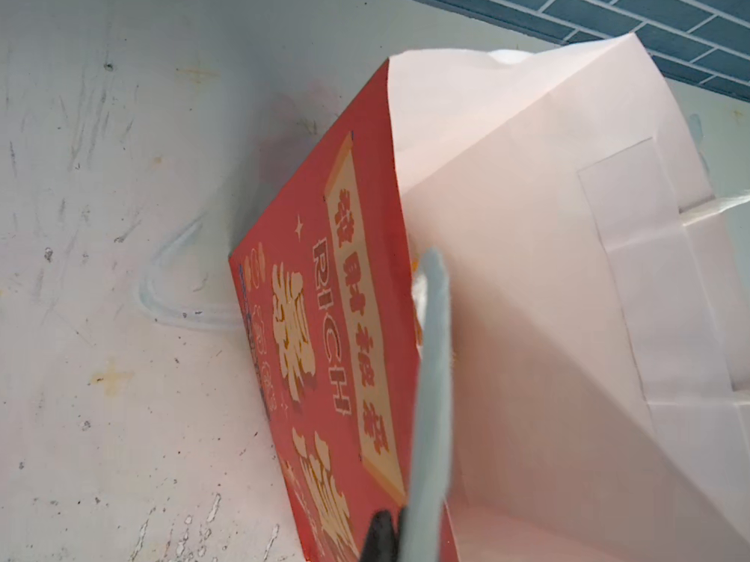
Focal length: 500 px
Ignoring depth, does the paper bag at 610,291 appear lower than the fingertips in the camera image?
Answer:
no
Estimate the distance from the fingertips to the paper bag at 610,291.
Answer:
17.4 cm
